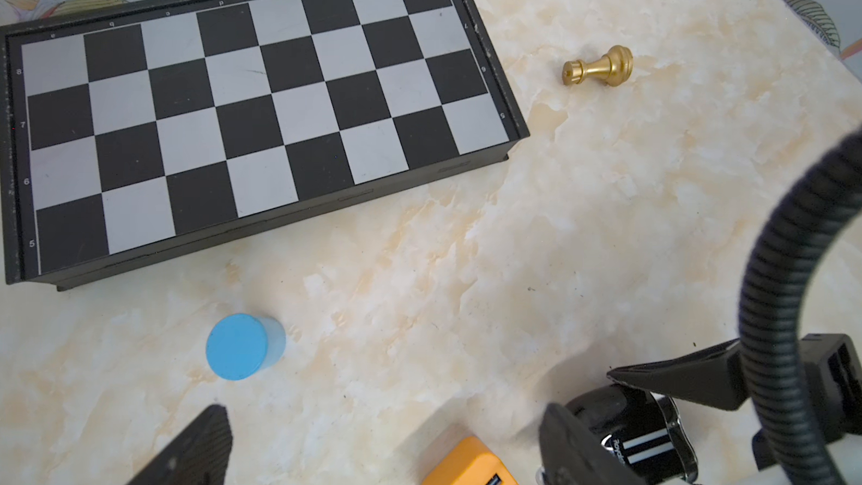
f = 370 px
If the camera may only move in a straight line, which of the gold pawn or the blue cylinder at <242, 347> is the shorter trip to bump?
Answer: the blue cylinder
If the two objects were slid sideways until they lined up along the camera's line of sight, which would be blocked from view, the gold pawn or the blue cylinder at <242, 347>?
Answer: the gold pawn
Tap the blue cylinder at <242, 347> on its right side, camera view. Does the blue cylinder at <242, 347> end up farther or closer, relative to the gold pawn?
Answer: farther
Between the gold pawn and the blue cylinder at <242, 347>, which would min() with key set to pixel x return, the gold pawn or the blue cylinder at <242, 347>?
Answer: the blue cylinder
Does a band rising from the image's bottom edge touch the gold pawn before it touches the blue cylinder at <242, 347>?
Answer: no
